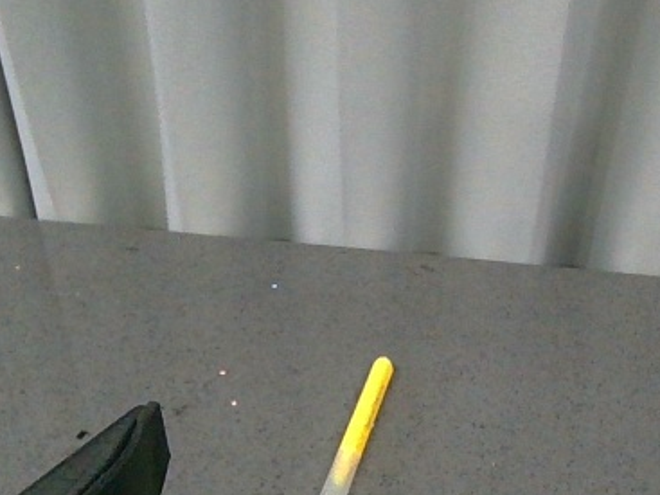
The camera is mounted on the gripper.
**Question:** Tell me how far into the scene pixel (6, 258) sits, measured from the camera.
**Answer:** Maybe 0.684 meters.

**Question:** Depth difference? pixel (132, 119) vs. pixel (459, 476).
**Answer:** 0.263 meters behind.

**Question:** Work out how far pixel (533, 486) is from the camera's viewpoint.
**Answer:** I'd say 0.434 meters.

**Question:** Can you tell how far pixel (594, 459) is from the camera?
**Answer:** Approximately 0.453 meters.

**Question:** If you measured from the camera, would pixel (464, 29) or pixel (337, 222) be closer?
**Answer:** Pixel (464, 29).

